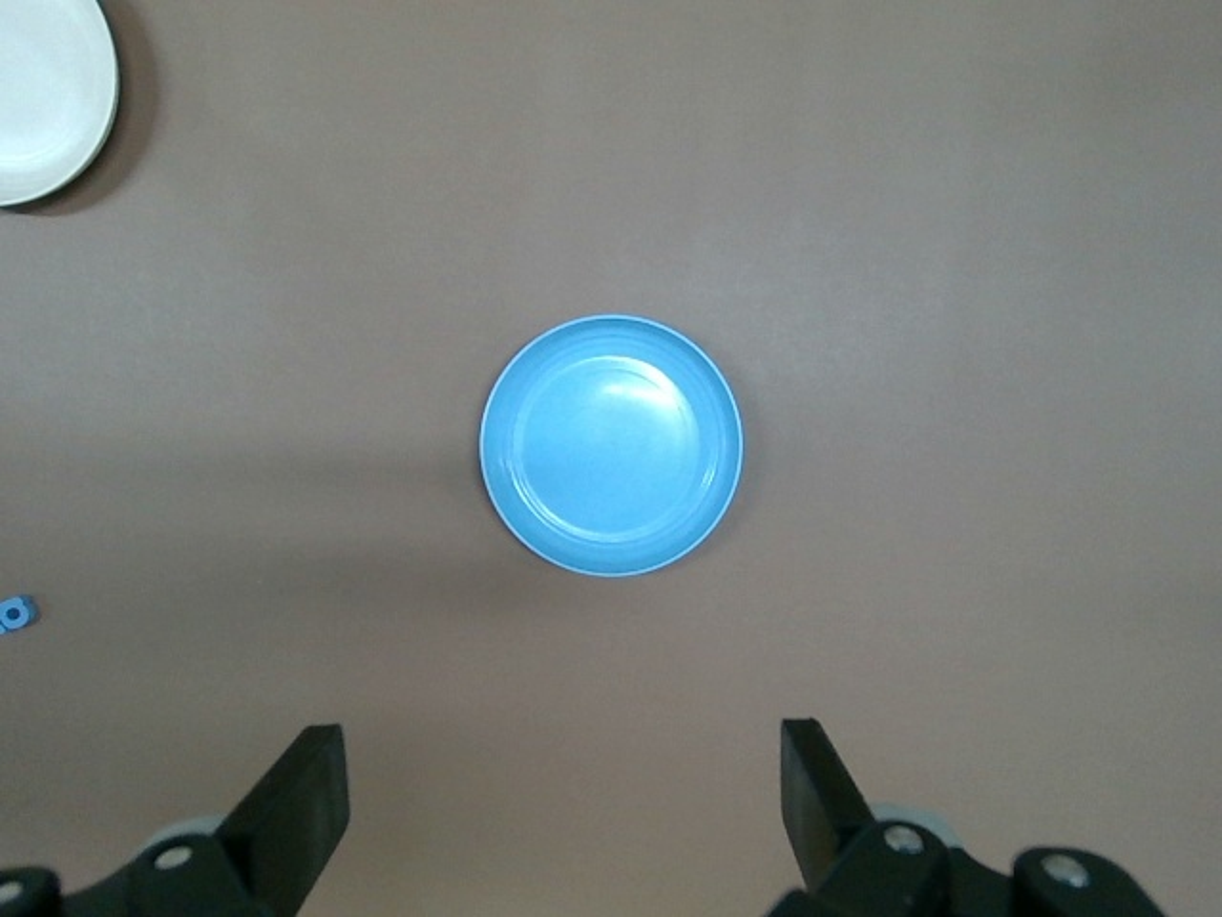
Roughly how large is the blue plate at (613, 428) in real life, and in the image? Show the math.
Physical span ≈ 19.8 cm
Edges: (480, 446), (741, 446)
Span in the image = 741 - 480 = 261 px
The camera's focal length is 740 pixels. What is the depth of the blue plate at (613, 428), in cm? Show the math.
Distance = focal length * physical span / span in the image = 740 * 19.8 / 261 = 56.1 cm
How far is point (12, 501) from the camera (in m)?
0.589
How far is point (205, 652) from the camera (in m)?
0.602
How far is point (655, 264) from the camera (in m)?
0.567
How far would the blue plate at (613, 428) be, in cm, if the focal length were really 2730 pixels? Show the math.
Distance = focal length * physical span / span in the image = 2730 * 19.8 / 261 = 207.1 cm
